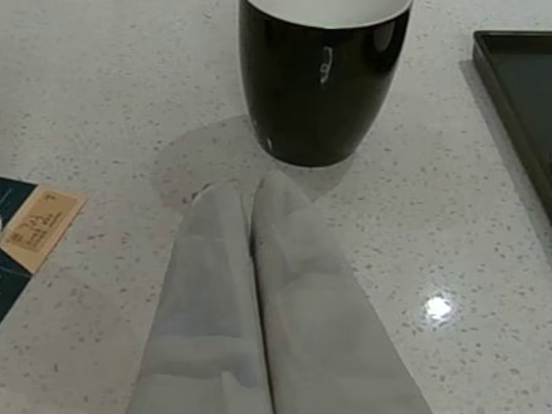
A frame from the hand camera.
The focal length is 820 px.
Comparing pixel column 83, row 120 and the mug at column 322, row 61, the smaller distance from the camera belongs to the mug at column 322, row 61.
Seen from the camera, pixel column 467, row 100 lies at a depth of 21.6 in.
The distance between the lens and pixel column 216, row 152 is 19.0 in.
Of pixel column 542, row 57 and pixel column 414, row 324, the camera is farther from pixel column 542, row 57.
